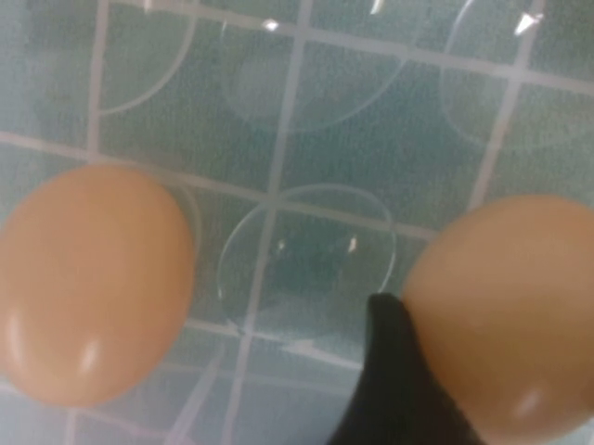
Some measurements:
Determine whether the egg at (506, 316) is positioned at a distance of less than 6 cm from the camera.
No.

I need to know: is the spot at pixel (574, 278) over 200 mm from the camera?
No.

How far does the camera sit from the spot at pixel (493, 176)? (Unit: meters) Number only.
0.133

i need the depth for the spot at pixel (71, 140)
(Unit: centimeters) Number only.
14.9

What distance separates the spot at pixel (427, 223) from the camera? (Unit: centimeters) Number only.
13.9

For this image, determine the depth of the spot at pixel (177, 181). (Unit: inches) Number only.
5.8

